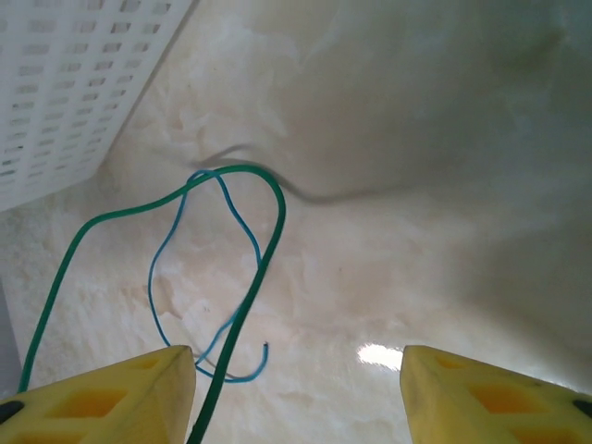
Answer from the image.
The white basket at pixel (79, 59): how do the jaws need to move on all three axes to get there? No need to be exact. Answer: It needs 82 millimetres left, 70 millimetres up and 82 millimetres forward.
